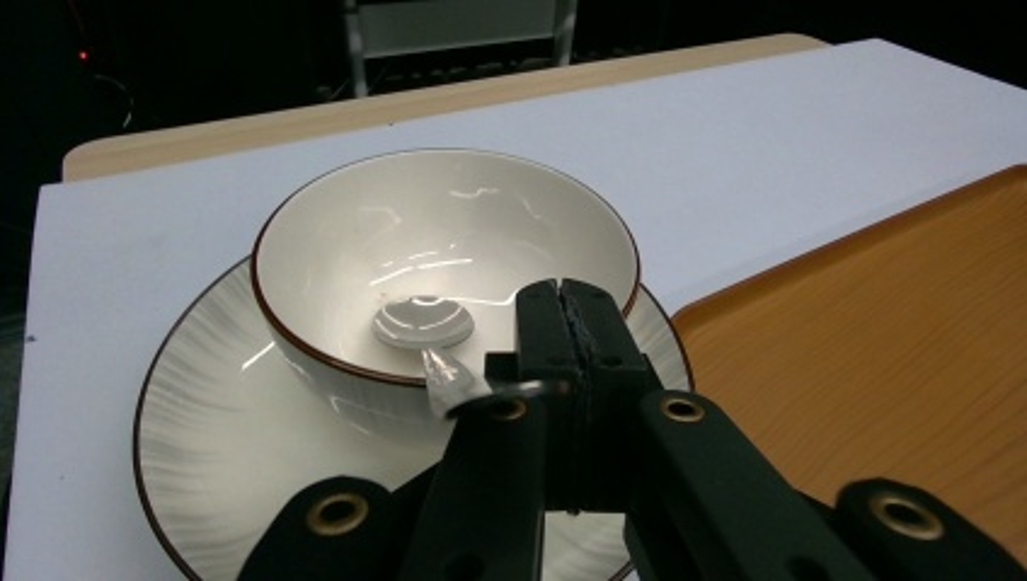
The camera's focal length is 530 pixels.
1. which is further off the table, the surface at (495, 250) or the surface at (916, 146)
The surface at (495, 250) is higher.
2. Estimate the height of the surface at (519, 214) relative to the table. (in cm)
It's 6.0 centimeters up.
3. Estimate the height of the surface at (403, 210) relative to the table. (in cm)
It's 5.9 centimeters up.
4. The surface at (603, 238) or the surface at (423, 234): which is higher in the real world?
It's the surface at (603, 238).
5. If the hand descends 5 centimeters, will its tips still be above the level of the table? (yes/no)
yes
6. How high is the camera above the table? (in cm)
It's 17.9 centimeters up.
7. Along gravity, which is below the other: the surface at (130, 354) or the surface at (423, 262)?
It's the surface at (130, 354).
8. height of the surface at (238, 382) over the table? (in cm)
Its height is 1.6 centimeters.
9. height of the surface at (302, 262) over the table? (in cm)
Its height is 6.2 centimeters.
